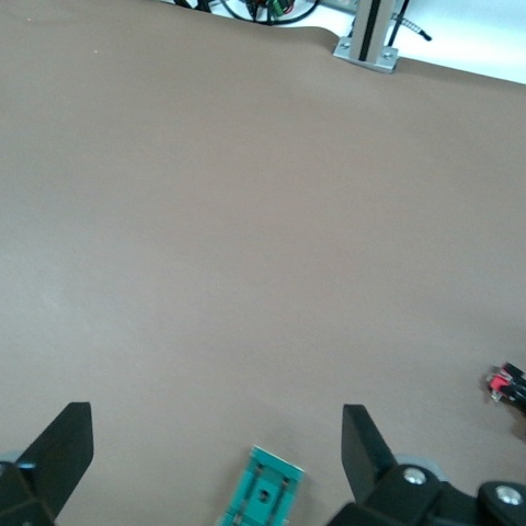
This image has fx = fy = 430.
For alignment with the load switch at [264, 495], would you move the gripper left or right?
Right.
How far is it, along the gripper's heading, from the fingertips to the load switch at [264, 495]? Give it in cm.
Looks like 13.9 centimeters.
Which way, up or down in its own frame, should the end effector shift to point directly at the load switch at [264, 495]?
It's down in the gripper's frame.
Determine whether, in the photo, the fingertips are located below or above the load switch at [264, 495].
The fingertips appear above the load switch at [264, 495] in the photo.
